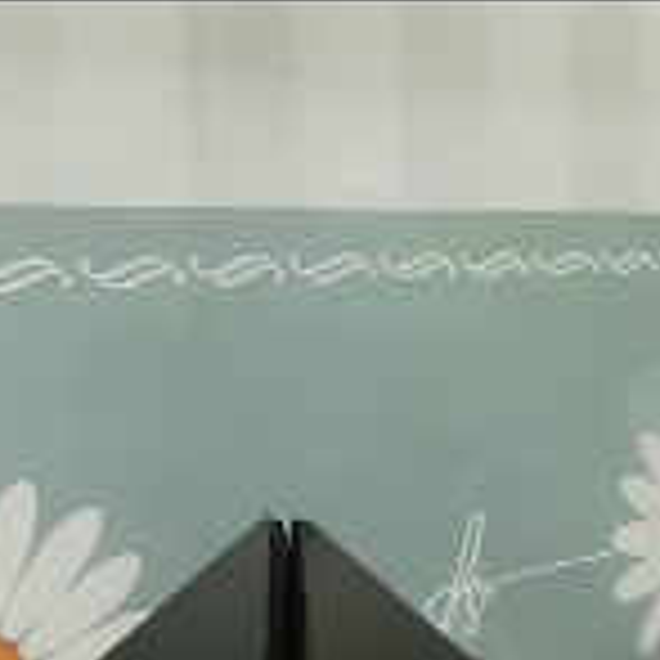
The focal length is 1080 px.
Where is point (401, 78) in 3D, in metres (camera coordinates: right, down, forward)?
(0.024, -0.083, 0.364)

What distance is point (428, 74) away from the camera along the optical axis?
37.0 centimetres

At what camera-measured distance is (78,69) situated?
30.2 cm

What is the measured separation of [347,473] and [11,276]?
12.7cm

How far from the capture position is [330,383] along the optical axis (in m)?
0.349

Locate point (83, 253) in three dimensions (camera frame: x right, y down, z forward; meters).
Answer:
(-0.069, -0.021, 0.303)

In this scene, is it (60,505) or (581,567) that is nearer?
(60,505)

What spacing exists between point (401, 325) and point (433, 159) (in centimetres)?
5.8

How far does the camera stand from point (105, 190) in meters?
0.306

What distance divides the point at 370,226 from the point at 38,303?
0.378 ft

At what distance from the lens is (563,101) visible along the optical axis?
405mm

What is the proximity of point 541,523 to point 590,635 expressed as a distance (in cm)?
5.5

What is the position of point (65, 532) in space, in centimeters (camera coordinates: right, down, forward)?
(-7.4, 5.7, 29.9)

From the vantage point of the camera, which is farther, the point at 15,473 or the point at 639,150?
the point at 639,150

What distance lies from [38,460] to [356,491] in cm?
10.9

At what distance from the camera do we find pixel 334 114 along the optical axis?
13.74 inches

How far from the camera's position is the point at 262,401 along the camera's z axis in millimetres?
335

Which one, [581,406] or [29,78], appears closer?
[29,78]

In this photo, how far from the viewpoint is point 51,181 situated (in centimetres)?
29.7

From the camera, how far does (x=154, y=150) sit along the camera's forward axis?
1.032ft

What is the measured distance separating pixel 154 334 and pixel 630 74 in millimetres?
223
